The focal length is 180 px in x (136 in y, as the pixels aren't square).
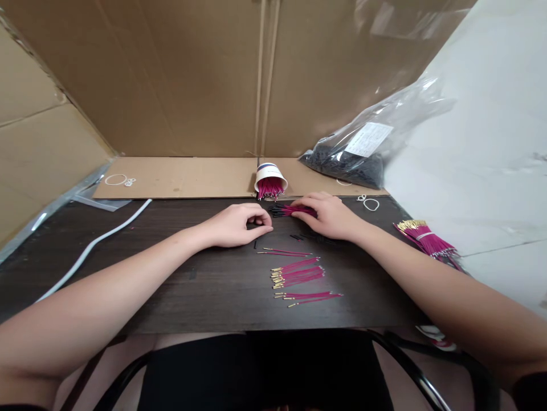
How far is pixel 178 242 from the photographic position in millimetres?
263

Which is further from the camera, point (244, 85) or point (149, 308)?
point (244, 85)

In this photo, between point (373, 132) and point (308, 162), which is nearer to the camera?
point (373, 132)

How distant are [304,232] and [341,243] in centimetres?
7.4

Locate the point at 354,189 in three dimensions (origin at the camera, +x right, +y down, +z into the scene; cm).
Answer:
(21.3, -5.6, 49.3)

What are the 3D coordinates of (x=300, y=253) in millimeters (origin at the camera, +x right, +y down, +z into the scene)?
(50, 116, 337)

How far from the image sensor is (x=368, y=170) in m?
0.452

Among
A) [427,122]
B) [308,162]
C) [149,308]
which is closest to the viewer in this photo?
[149,308]

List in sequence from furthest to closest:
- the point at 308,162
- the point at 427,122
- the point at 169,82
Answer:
the point at 308,162 > the point at 427,122 > the point at 169,82

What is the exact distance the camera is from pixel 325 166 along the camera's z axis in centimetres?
47.2

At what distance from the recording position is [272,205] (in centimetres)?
41.2

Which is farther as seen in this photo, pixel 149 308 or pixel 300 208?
pixel 300 208

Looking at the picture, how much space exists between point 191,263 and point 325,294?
0.749 feet

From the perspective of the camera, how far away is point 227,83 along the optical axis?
1.151 ft

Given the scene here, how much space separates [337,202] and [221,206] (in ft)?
0.806

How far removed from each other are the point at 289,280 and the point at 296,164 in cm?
39.7

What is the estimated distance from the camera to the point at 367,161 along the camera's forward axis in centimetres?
43.7

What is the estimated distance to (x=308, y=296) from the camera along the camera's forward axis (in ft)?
0.919

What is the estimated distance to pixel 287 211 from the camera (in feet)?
1.316

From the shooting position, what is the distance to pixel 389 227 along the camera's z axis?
418 millimetres

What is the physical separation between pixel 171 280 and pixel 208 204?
0.204 meters

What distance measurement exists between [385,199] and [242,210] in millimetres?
385

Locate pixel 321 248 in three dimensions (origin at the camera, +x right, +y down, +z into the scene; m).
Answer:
(0.091, 0.108, 0.349)
